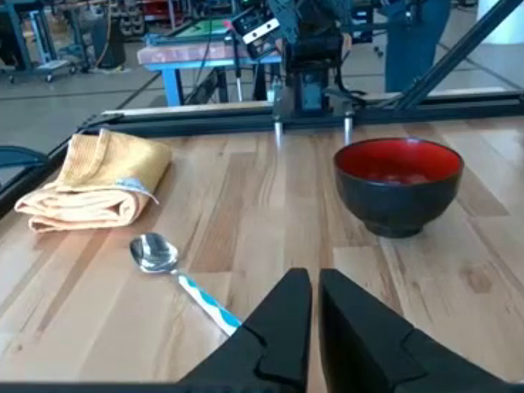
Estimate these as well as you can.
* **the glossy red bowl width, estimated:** 9.9 cm
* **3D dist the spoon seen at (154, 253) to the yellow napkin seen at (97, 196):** 9.9 cm
